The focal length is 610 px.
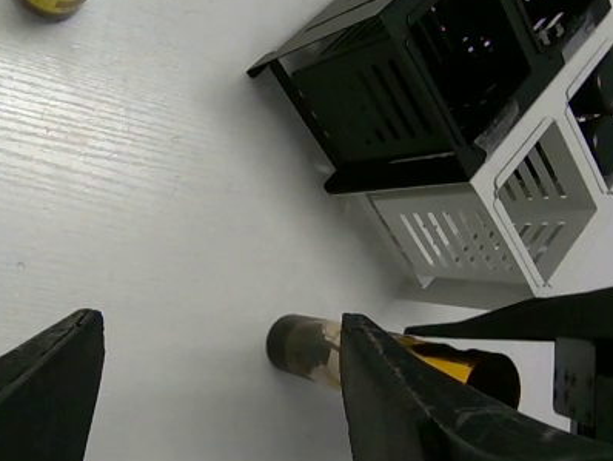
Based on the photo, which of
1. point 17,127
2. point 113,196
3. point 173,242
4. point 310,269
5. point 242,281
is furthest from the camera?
point 310,269

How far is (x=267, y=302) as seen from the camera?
16.80 inches

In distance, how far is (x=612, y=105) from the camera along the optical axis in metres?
0.44

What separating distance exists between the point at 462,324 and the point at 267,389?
0.17 meters

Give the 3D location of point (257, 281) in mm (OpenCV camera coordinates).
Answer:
(-34, 36, 422)

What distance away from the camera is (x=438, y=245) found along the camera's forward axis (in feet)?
1.42

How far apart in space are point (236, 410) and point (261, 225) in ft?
0.42

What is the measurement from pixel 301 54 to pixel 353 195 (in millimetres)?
113

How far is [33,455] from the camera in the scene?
97mm

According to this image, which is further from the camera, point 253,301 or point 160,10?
point 253,301

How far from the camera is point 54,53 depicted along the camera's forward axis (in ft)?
1.12

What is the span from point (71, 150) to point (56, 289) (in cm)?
8.2

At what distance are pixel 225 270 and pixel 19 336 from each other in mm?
139

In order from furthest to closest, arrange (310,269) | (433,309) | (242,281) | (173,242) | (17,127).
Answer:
(433,309)
(310,269)
(242,281)
(173,242)
(17,127)

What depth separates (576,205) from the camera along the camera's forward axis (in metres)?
0.43

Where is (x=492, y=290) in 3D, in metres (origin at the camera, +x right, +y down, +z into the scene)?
(0.124, 0.041, 0.420)

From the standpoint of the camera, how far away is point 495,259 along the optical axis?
39.3 cm

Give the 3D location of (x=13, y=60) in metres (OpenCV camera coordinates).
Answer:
(-0.164, -0.095, 0.327)

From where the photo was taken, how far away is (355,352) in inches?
5.02

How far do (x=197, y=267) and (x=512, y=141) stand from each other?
0.684 feet

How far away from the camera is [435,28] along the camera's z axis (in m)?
0.40

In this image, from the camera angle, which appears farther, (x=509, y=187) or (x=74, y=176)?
(x=509, y=187)

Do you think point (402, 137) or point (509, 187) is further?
point (509, 187)
